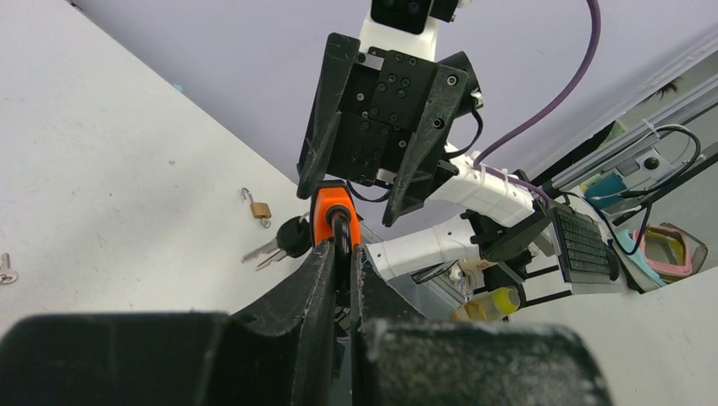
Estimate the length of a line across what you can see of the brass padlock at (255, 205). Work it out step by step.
Real size: about 8.1 cm
Opposite edges: (240, 191), (268, 218)
Size in pixels = sqrt((268 - 240)^2 + (218 - 191)^2) = 39 px
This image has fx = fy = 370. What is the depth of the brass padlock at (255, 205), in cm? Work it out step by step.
Depth = focal length * real size / size in pixels = 370 * 8.1 / 39 = 76.8 cm
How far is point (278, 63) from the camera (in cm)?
76.2
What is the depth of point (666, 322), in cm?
201.3
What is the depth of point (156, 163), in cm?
64.2
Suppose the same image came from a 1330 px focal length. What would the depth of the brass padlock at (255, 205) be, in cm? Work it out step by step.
Depth = focal length * real size / size in pixels = 1330 * 8.1 / 39 = 276.2 cm
